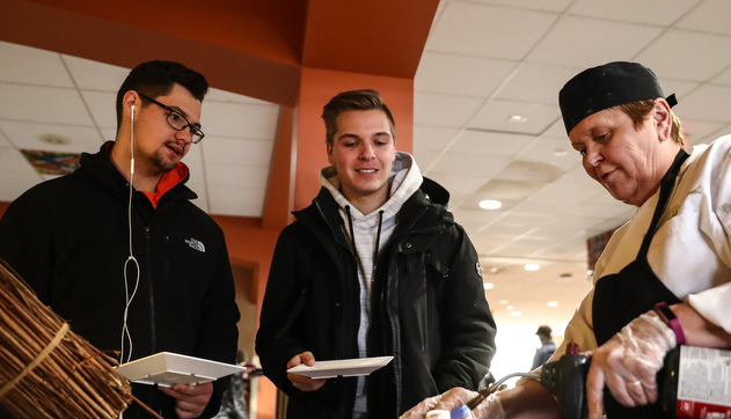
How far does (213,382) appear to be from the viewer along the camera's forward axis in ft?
5.83

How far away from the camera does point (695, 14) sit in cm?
360

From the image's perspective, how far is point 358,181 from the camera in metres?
1.92

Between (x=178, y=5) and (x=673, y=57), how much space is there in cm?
292

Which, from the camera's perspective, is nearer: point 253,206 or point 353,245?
point 353,245

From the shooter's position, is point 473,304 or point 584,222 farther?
point 584,222

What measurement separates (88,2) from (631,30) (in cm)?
286

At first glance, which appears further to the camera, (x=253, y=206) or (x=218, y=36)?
(x=253, y=206)

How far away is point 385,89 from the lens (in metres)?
3.24

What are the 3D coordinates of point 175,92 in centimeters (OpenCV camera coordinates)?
(-57, -35, 201)

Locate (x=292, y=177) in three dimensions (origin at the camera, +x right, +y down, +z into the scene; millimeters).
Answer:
(-371, -161, 3395)

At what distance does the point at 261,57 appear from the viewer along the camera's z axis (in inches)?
128

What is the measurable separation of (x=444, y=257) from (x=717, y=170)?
0.85m

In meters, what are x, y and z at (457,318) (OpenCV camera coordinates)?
(0.25, 0.30, 1.81)

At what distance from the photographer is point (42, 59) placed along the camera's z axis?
13.7ft

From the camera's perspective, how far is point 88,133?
544 cm

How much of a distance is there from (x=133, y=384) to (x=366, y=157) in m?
0.87

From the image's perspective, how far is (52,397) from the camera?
85 cm

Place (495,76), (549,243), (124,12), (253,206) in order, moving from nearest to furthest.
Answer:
(124,12) < (495,76) < (253,206) < (549,243)

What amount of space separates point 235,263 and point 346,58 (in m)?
5.29

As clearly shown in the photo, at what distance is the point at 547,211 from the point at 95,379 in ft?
22.8

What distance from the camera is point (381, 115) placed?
200cm

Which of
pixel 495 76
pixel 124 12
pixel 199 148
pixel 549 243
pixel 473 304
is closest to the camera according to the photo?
pixel 473 304
